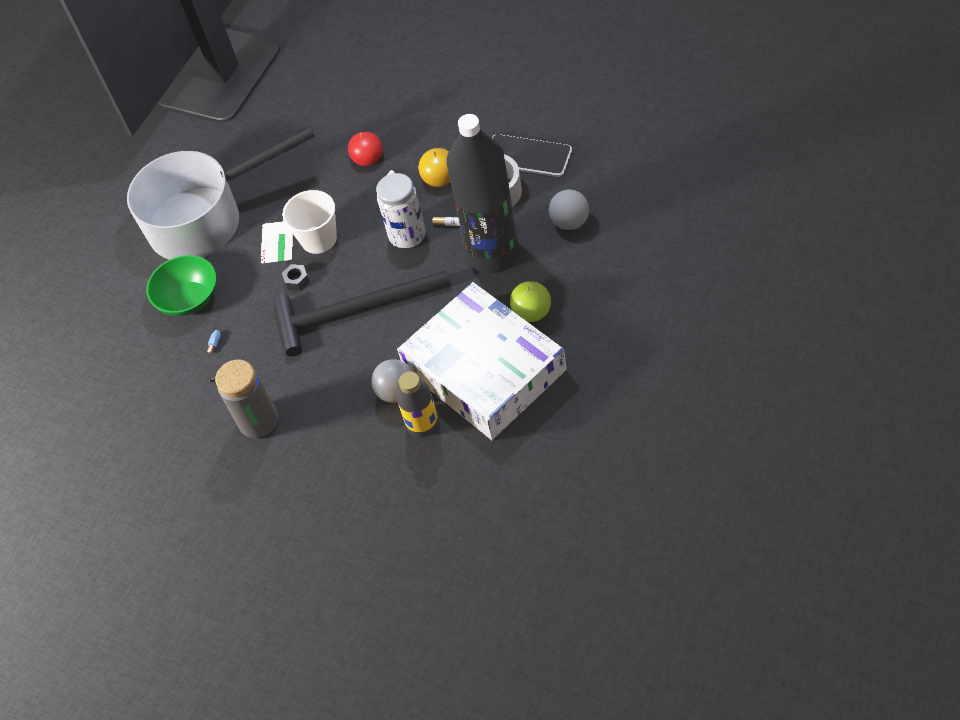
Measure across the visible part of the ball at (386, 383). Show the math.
Actual span ≈ 6.2 cm
Edges: (380, 397), (398, 360)
Span in the image = √((398 - 380)² + (397 - 360)²) = 41 px
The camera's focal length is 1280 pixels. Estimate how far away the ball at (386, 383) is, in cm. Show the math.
Depth = focal length · actual span / span in the image = 1280 · 6.2 / 41 = 193.6 cm
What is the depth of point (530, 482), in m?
1.879
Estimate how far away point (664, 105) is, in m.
2.254
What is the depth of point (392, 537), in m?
1.858
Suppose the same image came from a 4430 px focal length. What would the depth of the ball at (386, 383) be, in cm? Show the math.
Depth = focal length · actual span / span in the image = 4430 · 6.2 / 41 = 669.9 cm
